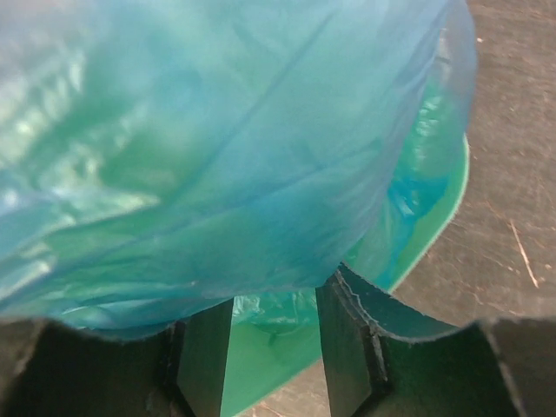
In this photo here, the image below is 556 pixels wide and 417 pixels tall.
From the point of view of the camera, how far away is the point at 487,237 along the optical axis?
385 millimetres

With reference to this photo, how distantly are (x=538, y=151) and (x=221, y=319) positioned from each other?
1.389 ft

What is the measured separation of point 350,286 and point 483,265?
34.2 centimetres

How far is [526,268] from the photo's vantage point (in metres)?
0.372

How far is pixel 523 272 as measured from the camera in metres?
0.371

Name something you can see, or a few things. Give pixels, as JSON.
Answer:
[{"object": "bag", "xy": [172, 148]}]

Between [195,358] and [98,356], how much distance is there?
36 mm

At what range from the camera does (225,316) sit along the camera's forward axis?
0.115 metres

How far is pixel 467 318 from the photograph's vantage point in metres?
0.370

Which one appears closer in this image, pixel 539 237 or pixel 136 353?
pixel 136 353

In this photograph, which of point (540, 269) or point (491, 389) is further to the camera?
point (540, 269)

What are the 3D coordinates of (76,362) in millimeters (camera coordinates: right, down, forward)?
(-21, 16, 38)

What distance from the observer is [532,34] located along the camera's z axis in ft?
1.414

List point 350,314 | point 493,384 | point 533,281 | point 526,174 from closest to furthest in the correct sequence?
point 493,384 → point 350,314 → point 533,281 → point 526,174

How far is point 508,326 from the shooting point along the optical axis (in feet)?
0.108

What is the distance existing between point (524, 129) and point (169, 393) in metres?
0.463

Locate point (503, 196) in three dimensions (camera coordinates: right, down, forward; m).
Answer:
(0.237, -0.012, 0.393)

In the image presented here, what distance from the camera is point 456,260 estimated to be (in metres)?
0.385
